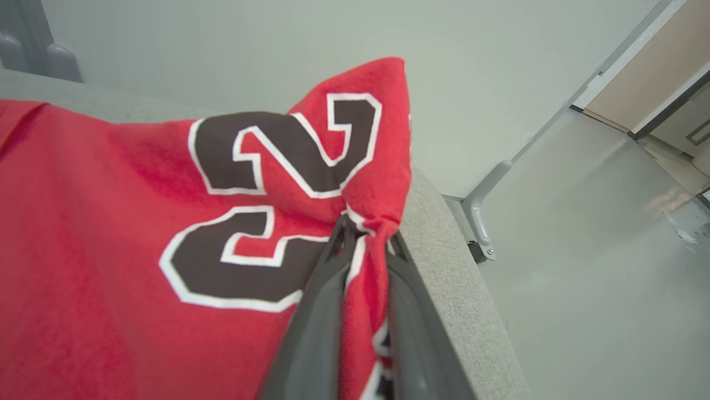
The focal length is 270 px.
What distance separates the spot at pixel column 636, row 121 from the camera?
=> roughly 284.5 centimetres
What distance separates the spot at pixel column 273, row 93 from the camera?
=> roughly 51.9 centimetres
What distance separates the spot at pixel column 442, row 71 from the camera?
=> roughly 52.1 centimetres
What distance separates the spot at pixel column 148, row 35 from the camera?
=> roughly 42.7 centimetres
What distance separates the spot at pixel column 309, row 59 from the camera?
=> roughly 48.1 centimetres
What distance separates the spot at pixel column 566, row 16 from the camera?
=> roughly 46.6 centimetres
